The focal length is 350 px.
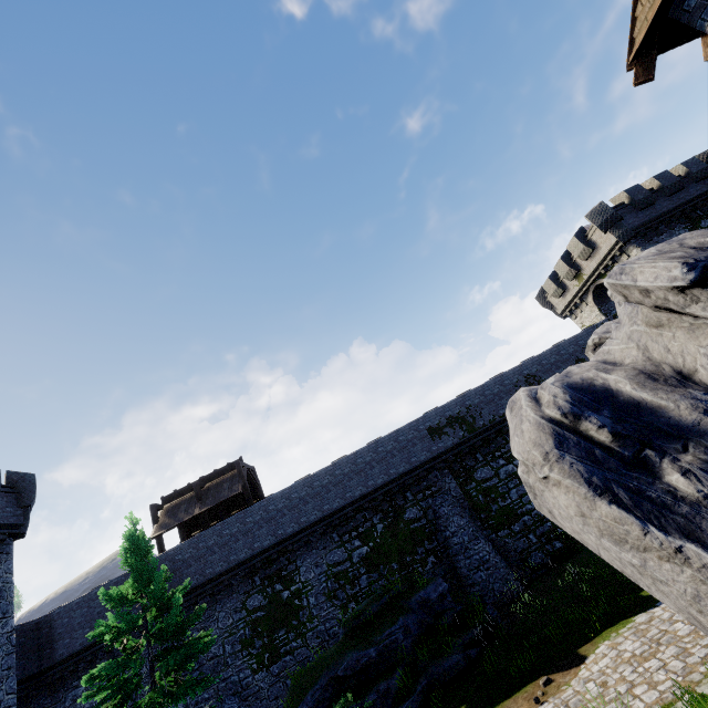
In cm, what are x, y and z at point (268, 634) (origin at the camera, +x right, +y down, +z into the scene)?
(-464, 1519, 1917)

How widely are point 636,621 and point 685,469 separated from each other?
11.3m

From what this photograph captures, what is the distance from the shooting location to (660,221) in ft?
80.0

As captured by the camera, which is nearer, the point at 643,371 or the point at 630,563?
the point at 630,563

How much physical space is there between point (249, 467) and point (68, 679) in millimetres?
13927

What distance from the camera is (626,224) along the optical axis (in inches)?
955

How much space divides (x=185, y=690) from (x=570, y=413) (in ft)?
52.7

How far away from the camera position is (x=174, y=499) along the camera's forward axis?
24.5m

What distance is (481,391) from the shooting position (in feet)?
76.6

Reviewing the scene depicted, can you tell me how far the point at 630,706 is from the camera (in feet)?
24.6

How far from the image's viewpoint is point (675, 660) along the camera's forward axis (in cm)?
798

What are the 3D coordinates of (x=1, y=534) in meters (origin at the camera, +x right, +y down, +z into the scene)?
(-17.62, 9.05, 17.70)

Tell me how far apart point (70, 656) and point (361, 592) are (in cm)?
1616

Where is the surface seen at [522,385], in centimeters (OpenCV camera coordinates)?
(1107, 207, 2323)

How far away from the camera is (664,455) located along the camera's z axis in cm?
315

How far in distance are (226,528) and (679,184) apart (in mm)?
38006

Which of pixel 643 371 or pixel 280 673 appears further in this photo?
pixel 280 673

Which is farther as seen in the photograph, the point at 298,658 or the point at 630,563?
the point at 298,658

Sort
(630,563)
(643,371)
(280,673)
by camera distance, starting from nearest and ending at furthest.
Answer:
(630,563) → (643,371) → (280,673)

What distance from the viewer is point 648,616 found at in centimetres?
1007

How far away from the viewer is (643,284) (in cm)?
318

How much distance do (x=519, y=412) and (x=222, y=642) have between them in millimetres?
22997

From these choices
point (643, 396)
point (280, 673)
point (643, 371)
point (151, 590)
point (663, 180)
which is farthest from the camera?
point (663, 180)
